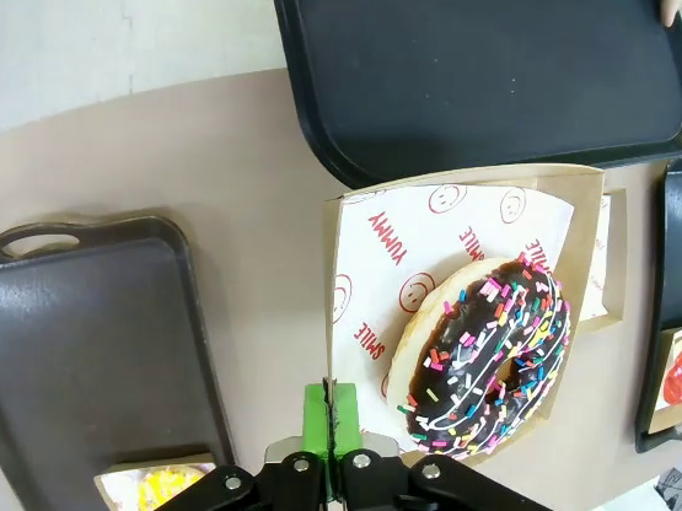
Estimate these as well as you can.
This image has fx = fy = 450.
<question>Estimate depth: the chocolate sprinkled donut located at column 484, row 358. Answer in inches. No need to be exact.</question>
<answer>The chocolate sprinkled donut located at column 484, row 358 lies at roughly 6 inches from the camera.</answer>
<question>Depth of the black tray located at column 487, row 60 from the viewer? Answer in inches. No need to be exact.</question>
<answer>Measured from the camera, the black tray located at column 487, row 60 is 10 inches away.</answer>
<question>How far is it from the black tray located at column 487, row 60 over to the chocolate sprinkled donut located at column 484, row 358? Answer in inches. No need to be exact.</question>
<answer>The chocolate sprinkled donut located at column 484, row 358 lies at a distance from the black tray located at column 487, row 60 of about 7 inches.</answer>
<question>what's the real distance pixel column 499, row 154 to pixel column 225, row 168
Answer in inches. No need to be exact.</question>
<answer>Between pixel column 499, row 154 and pixel column 225, row 168, the distance is 8 inches.</answer>
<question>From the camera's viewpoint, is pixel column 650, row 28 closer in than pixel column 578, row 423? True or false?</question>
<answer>true</answer>
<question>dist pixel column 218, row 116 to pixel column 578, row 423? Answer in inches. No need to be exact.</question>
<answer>In the real scene, pixel column 218, row 116 and pixel column 578, row 423 are separated by 20 inches, point to point.</answer>
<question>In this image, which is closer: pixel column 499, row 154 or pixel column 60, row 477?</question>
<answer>Of pixel column 499, row 154 and pixel column 60, row 477, the shallower in depth is pixel column 499, row 154.</answer>
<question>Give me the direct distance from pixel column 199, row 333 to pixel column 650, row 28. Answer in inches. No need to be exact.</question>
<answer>The distance separating pixel column 199, row 333 and pixel column 650, row 28 is roughly 18 inches.</answer>
